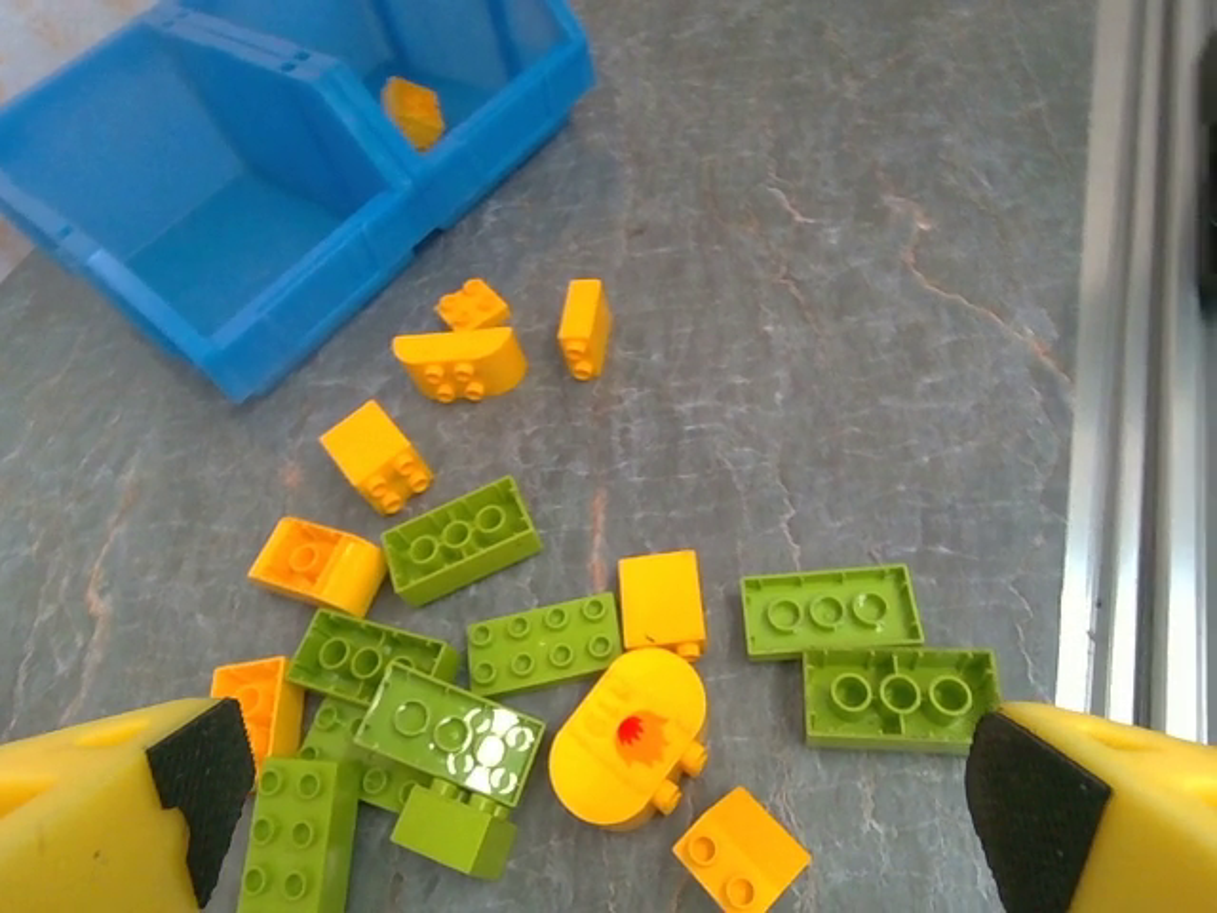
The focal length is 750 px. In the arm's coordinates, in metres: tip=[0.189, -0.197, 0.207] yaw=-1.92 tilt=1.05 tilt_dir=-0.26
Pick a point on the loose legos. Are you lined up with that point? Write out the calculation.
Loose legos: pixel (535, 638)
Spot straight below the gripper: (710, 868)
Offset right in the picture ≈ -0.064 m
Offset up in the picture ≈ 0.086 m
Picture right, in the arm's axes = (cos(yaw), sin(yaw)) = (cos(-1.92), sin(-1.92)) = (-0.342, -0.940)
Picture up, in the arm's axes = (-sin(yaw), cos(yaw)) = (0.940, -0.342)
Move = offset right * picture right + offset up * picture up = -0.064 * (-0.342, -0.940) + 0.086 * (0.940, -0.342) = (0.103, 0.031) m
Target = tip + move = (0.189, -0.197) + (0.103, 0.031) = (0.292, -0.166) m
Length of the move = sqrt(0.103^2 + 0.031^2) = 0.108 m
Lined up (within 0.02 m)? 0.108 >= 0.02, so no
